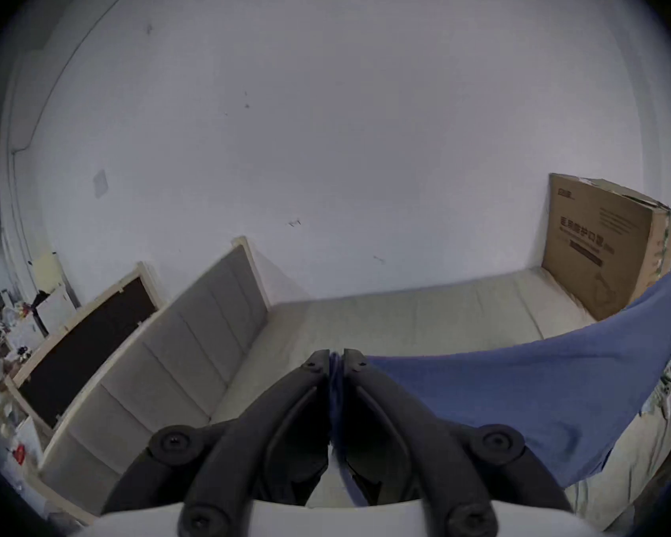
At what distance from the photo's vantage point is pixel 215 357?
2.148ft

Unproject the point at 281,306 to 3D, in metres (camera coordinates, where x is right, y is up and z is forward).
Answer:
(-0.269, -0.191, 1.100)

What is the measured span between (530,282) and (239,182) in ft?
4.655

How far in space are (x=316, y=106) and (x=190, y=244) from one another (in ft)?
3.007

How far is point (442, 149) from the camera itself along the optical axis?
0.734m

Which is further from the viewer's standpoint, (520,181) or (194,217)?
(194,217)

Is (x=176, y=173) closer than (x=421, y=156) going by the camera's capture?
No

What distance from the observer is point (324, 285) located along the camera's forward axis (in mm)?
1066

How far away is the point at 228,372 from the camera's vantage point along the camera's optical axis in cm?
69.7

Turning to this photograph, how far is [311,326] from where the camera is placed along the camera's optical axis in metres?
0.923

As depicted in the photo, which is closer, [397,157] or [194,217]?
[397,157]

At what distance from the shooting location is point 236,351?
2.537 ft

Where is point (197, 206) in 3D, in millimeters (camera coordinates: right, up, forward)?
(-678, 296, 944)

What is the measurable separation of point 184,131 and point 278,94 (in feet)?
1.622

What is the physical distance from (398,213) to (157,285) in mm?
1511

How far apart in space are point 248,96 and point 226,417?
1.182 m

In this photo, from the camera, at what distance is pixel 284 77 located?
65.7 cm

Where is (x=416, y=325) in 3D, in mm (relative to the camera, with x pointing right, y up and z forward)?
(304, -217, 796)

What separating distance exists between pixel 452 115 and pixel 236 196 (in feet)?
3.162

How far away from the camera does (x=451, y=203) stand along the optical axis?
2.721 feet

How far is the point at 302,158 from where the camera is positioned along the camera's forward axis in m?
0.814
